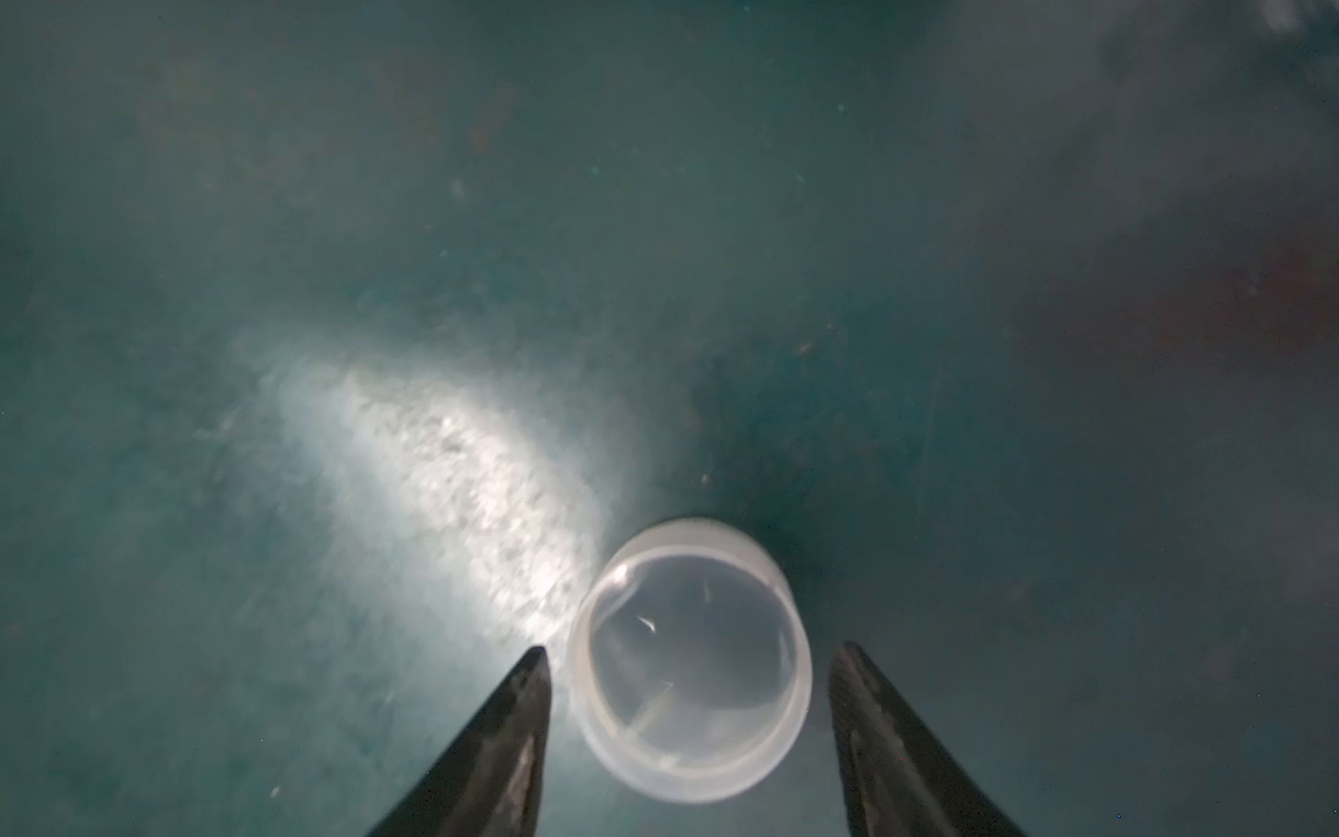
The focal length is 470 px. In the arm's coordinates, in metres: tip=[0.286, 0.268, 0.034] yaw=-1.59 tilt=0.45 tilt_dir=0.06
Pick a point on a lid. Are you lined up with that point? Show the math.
Lid: at (696, 710)
Going straight down, the gripper lands at: (692, 629)
Gap right in the image ≈ 0.000 m
Gap up in the image ≈ -0.019 m
Image right, in the arm's axes = (cos(yaw), sin(yaw)) = (cos(-1.59), sin(-1.59)) = (-0.019, -1.000)
Image up, in the arm's axes = (-sin(yaw), cos(yaw)) = (1.000, -0.019)
Move = gap right × image right + gap up × image up = 0.000 × (-0.019, -1.000) + (-0.019) × (1.000, -0.019) = (-0.019, 0.000) m
Goal = tip + move = (0.286, 0.268) + (-0.019, 0.000) = (0.267, 0.268) m
Length of the move = √((-0.019)² + 0.000²) = 0.019 m
Lined up (within 0.02 m)? 0.019 < 0.02, so yes
